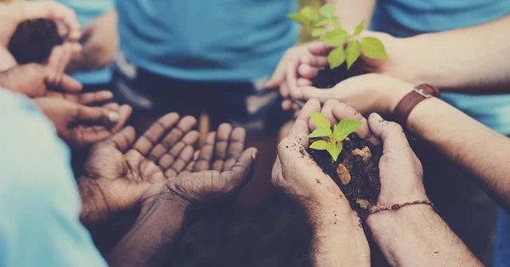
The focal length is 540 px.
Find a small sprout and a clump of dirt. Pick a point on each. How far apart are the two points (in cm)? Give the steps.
Small sprout: at (338, 36), depth ≈ 66.1 cm
Clump of dirt: at (354, 171), depth ≈ 58.2 cm
Difference in the image plane ≈ 16.0 cm
Depth difference = 66.1 − 58.2 = 7.9 cm
Straight-line distance = √(difference in the image plane² + depth difference²) = √(16.0² + 7.9²) = 17.8 cm
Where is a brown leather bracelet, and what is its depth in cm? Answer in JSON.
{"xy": [413, 101], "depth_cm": 65.4}
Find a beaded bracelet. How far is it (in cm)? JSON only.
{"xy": [398, 207], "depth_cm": 56.9}
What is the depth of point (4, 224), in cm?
42.9
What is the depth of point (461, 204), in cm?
73.7
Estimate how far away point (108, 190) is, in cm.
62.4
